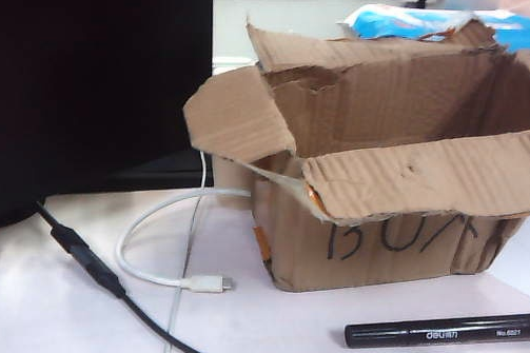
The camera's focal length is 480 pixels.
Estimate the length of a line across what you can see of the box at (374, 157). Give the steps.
Physical span ≈ 18.7 cm
Edges: (372, 40), (378, 283)
Apparent span = √((378 − 372)² + (283 − 40)²) = 243 px
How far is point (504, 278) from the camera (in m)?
0.390
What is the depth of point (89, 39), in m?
0.346
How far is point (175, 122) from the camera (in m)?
0.443
